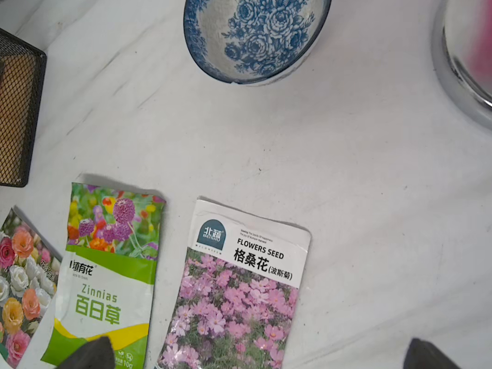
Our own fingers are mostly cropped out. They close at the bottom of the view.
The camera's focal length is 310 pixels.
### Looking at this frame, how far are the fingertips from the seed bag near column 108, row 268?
27.1 cm.

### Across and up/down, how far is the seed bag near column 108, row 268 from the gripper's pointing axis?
Left 15.7 cm, down 12.7 cm.

